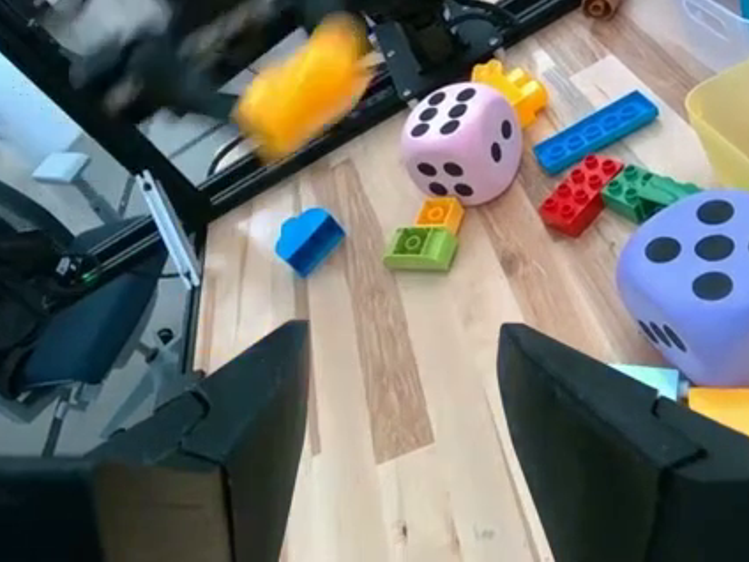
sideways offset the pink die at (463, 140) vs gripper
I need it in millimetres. Approximately 76 millimetres right.
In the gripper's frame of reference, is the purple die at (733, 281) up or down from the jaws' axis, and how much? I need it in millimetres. The TCP, moving up or down in gripper coordinates to center on the purple die at (733, 281), needs to go 55 millimetres down.
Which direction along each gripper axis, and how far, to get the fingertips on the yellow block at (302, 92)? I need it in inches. The gripper should go 1.5 inches left, 1.0 inches up and 8.1 inches forward.
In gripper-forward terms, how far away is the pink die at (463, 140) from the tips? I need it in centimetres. 36.1 centimetres in the pointing direction.
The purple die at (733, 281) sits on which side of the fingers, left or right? Looks like right.
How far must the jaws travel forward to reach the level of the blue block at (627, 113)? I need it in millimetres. About 376 millimetres, forward only.
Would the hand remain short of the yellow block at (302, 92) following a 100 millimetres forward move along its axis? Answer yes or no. yes
